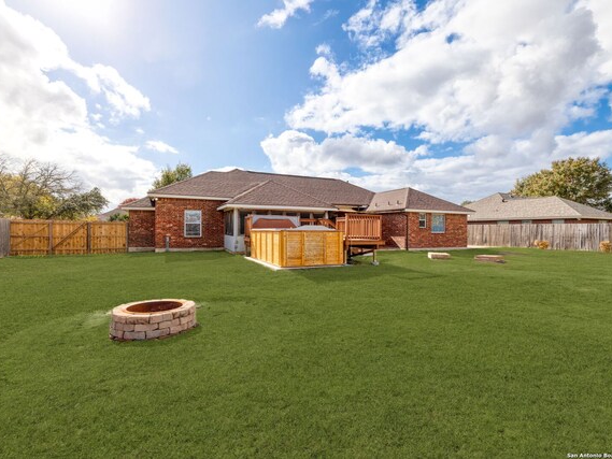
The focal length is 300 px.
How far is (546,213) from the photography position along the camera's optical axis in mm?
28528

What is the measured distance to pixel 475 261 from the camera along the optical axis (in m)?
15.2

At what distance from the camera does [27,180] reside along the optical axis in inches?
1101

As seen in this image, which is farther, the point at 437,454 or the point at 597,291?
the point at 597,291

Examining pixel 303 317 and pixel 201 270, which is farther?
pixel 201 270

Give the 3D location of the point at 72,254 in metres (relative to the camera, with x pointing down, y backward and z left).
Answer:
(1.51, -19.03, 14.20)

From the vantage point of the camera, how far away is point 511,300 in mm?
7257

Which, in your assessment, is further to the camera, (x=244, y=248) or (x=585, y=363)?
(x=244, y=248)

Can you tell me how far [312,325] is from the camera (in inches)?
219

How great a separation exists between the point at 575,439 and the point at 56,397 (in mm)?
5092

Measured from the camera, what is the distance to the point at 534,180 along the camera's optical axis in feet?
163

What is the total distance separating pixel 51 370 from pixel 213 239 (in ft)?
56.4

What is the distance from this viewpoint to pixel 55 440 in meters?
2.71

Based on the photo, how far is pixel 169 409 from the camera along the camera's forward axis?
3.13 metres

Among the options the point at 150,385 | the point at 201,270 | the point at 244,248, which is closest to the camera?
the point at 150,385

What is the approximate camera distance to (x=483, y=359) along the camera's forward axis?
4.10 meters

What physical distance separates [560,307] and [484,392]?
16.5 feet

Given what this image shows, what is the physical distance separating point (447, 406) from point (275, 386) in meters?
1.85

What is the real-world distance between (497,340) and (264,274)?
298 inches

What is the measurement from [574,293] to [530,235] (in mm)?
21639

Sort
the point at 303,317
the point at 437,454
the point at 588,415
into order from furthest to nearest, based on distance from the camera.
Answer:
the point at 303,317 → the point at 588,415 → the point at 437,454

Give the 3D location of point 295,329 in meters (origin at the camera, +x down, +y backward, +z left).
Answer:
(1.76, -5.37, 0.18)

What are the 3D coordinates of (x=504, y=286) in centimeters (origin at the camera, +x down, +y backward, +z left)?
(170, -892, -595)
